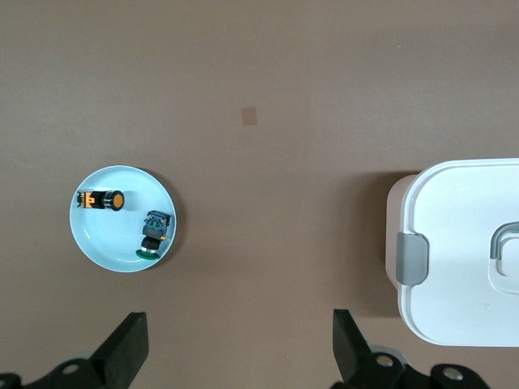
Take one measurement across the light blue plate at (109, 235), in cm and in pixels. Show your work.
Actual span ≈ 18.3 cm
Opposite edges: (122, 166), (122, 271)
Apparent span = 271 - 166 = 105 px
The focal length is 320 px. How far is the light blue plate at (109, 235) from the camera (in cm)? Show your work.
Depth = focal length * actual span / apparent span = 320 * 18.3 / 105 = 55.8 cm
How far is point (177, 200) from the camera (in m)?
0.54
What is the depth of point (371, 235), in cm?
53.6
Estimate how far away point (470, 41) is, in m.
0.49
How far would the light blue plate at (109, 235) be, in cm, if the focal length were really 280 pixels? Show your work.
Depth = focal length * actual span / apparent span = 280 * 18.3 / 105 = 48.8 cm
